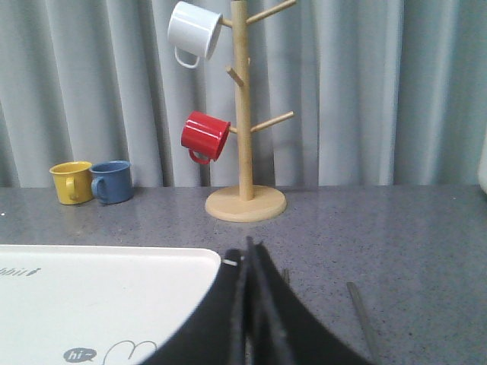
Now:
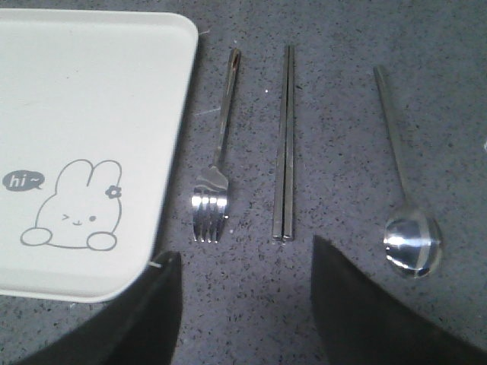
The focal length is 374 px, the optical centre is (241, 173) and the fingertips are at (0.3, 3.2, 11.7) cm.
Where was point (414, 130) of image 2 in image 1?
[381, 323]
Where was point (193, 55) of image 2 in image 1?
[216, 273]
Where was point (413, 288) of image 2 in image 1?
out of view
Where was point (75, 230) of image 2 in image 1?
out of view
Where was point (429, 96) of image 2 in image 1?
[389, 301]
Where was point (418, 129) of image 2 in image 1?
[384, 323]
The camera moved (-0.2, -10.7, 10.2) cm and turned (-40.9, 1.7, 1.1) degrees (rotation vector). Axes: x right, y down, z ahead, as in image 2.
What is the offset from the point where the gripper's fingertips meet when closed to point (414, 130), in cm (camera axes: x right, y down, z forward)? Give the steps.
Same point in image 1: (381, 323)
Lens distortion: small
With the camera's turn undone = (381, 323) rotated by (40.9, -1.7, -1.1) degrees = (366, 41)
Parallax in y = 41 - 130 = -89 px
Pixels from centre = 41 - 173 = -132 px
Depth = (focal length * move down - pixels from centre * move ahead) / parallax = (374 * (-10.7) - (-132) * 10.2) / (-89) = (-4001.8 - (-1346.4)) / (-89) = -2655.4 / (-89) = 29.8 cm
Right of the camera = (x - centre x) * depth / focal length = (414 - 241) * 29.8 / 374 = 13.8 cm
Down from the camera = (y - centre y) * depth / focal length = (130 - 173) * 29.8 / 374 = -3.4 cm
From the fingertips = (right, down, depth) - fingertips = (13.8, -3.4, 29.8) - (0.3, 3.2, 11.7) = (13.5, -6.6, 18.1) cm
Would closing now pinch that exact spot? no
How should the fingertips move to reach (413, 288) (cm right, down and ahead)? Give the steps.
Same point in image 1: out of view, so can't triangulate
Estimated depth ≈ 23.3 cm
Right of the camera = (x - centre x) * depth / focal length = (413 - 241) * 23.3 / 374 = 10.7 cm
Down from the camera = (y - centre y) * depth / focal length = (288 - 173) * 23.3 / 374 = 7.2 cm
From the fingertips = (right, down, depth) - fingertips = (10.7, 7.2, 23.3) - (0.3, 3.2, 11.7) = (10.4, 4.0, 11.6) cm
Would closing now pinch that exact spot? no
